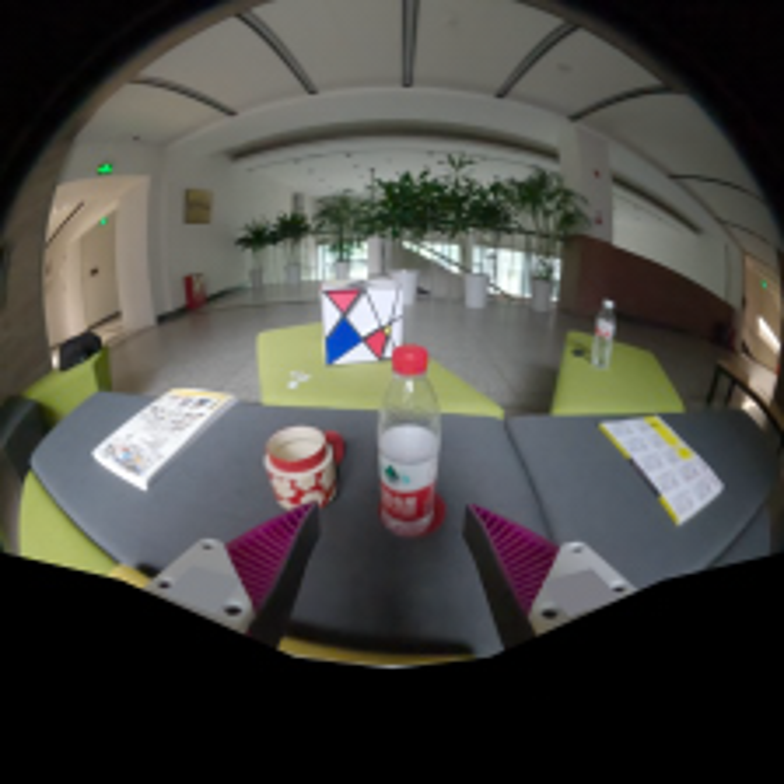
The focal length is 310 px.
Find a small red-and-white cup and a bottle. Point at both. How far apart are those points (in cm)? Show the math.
Small red-and-white cup: at (299, 463), depth ≈ 34.9 cm
Bottle: at (411, 418), depth ≈ 27.8 cm
Difference across the image ≈ 14.3 cm
Depth difference = 34.9 - 27.8 = 7.1 cm
Straight-line distance = sqrt(difference across the image^2 + depth difference^2) = sqrt(14.3^2 + 7.1^2) = 16.0 cm
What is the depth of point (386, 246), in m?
3.978
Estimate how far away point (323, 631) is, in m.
0.229
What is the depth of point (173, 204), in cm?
312.3
